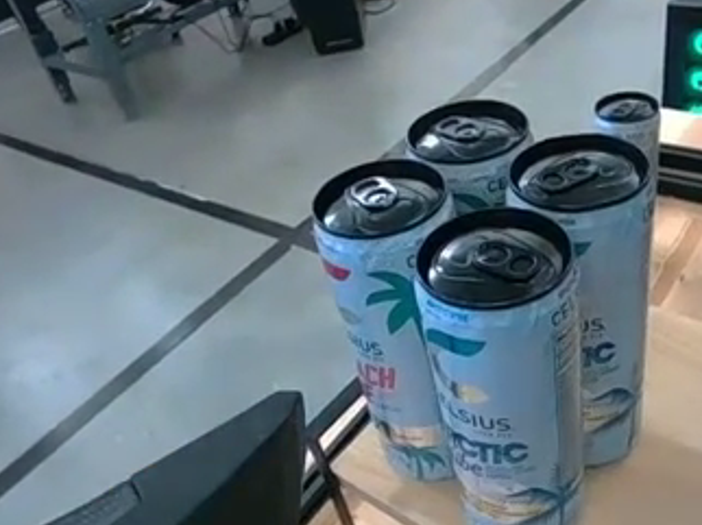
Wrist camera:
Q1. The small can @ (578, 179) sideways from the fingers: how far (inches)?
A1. 1.5 inches to the right

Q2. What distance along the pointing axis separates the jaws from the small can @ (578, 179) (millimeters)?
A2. 166 millimeters

